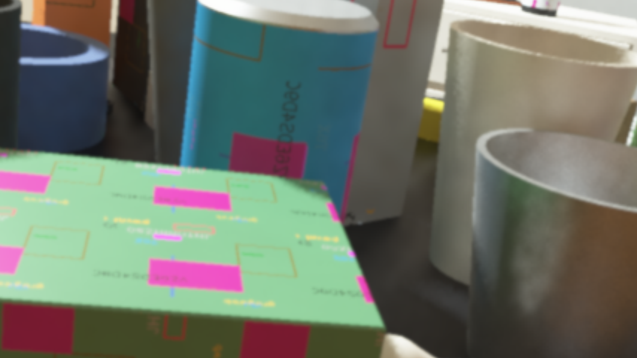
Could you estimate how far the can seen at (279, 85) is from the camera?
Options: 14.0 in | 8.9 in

14.0 in

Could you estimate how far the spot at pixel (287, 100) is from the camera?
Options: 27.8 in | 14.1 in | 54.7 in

14.1 in

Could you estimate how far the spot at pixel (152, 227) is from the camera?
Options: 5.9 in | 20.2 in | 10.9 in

10.9 in

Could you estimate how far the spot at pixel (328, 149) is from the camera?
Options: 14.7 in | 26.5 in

14.7 in

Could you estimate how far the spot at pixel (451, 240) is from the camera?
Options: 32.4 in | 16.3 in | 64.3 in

16.3 in

